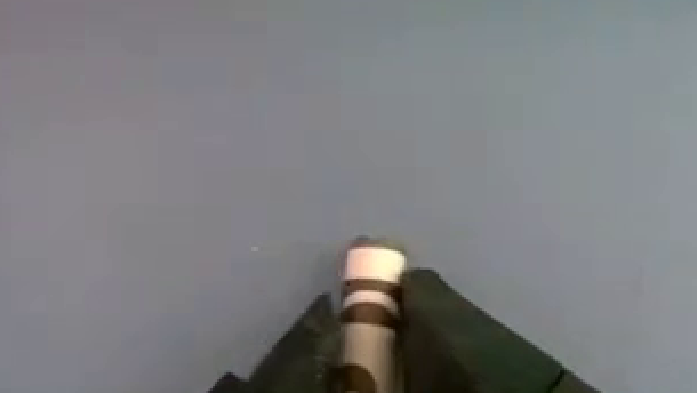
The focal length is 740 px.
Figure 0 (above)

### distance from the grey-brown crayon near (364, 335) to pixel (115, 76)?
Somewhere around 0.055 metres.

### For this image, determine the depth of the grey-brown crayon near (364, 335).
Close to 0.096 metres.

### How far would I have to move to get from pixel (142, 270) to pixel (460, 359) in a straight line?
They're about 0.049 metres apart.

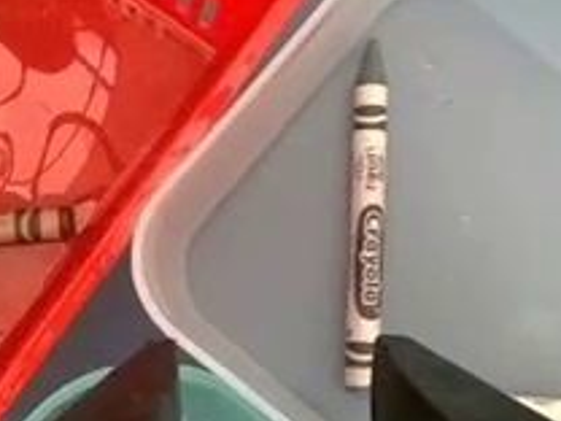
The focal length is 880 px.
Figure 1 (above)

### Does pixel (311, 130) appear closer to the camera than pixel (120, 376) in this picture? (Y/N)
N.

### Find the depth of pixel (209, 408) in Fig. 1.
It's about 0.214 metres away.

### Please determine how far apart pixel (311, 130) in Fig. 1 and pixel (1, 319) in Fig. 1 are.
Somewhere around 0.093 metres.

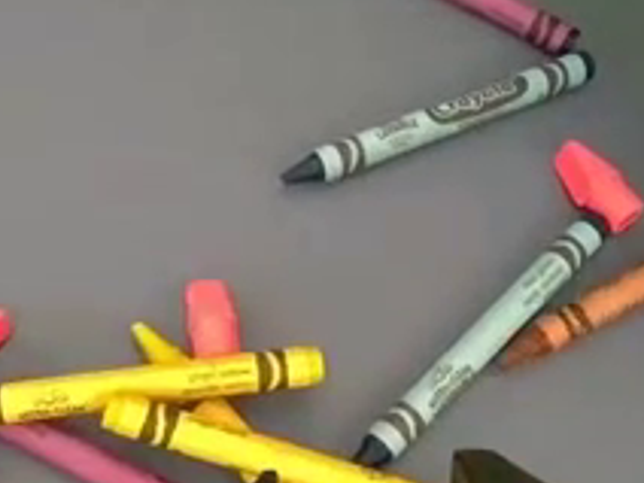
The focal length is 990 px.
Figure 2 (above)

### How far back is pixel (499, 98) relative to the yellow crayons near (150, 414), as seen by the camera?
Depth difference is 0.061 metres.

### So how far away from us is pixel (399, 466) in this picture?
Estimated at 0.221 metres.

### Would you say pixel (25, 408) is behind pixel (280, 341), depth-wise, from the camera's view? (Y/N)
N.

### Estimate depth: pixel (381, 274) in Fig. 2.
Somewhere near 0.241 metres.

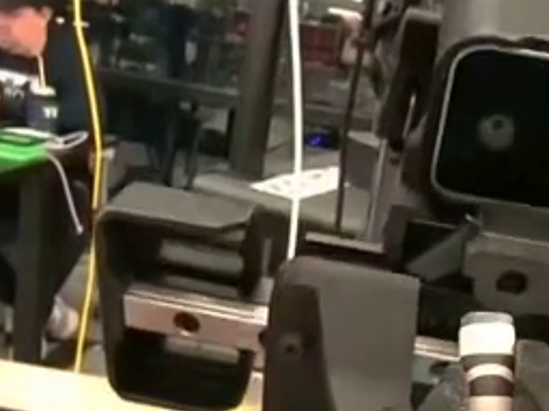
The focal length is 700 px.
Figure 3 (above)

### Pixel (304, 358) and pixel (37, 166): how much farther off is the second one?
About 1.763 metres.

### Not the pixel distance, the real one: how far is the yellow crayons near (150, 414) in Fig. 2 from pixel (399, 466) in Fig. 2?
roughly 0.059 metres

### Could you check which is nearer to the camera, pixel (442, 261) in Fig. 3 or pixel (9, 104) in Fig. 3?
pixel (442, 261) in Fig. 3

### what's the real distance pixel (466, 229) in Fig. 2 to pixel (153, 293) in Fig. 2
~0.079 metres

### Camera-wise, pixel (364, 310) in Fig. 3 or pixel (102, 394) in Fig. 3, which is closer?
Looks like pixel (364, 310) in Fig. 3.

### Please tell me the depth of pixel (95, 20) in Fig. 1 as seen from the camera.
0.228 metres, roughly.

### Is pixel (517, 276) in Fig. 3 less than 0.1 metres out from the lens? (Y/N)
N.

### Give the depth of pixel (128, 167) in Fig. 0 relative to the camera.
The camera is 0.108 metres from pixel (128, 167) in Fig. 0.

